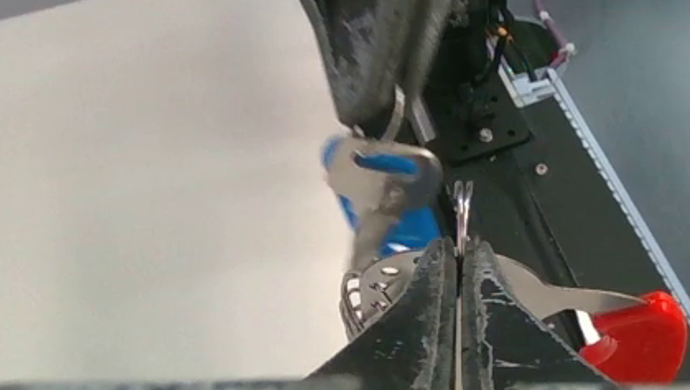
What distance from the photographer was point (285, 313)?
1.704ft

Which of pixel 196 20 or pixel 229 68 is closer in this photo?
pixel 229 68

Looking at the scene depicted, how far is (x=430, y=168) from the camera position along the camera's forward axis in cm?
15.6

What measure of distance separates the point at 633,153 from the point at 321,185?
0.820 feet

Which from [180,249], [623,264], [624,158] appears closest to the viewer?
[623,264]

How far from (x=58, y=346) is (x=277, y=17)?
352 millimetres

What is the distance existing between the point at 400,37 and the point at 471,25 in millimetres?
397

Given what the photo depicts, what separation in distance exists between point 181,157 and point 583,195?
333 millimetres

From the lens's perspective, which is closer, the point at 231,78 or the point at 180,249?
the point at 180,249

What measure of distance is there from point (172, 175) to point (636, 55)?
1.345 ft

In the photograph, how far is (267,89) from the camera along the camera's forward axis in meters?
0.653

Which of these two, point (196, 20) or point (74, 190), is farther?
point (196, 20)

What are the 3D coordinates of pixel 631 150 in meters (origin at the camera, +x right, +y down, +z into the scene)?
(0.227, -0.035, 0.533)

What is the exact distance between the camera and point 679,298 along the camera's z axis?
1.498 feet

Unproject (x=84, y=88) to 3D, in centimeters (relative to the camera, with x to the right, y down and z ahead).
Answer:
(-23.3, -9.9, 69.3)

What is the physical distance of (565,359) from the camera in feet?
0.272

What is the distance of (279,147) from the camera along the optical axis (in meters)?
0.611

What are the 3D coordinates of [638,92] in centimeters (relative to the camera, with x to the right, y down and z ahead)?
(24.7, -8.6, 56.5)

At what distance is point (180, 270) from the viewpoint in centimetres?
55.8

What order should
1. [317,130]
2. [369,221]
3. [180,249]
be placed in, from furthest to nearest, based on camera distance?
[317,130], [180,249], [369,221]

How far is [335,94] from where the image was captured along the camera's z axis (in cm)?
15.9

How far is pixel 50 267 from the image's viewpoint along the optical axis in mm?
583

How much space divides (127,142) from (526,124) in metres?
0.341
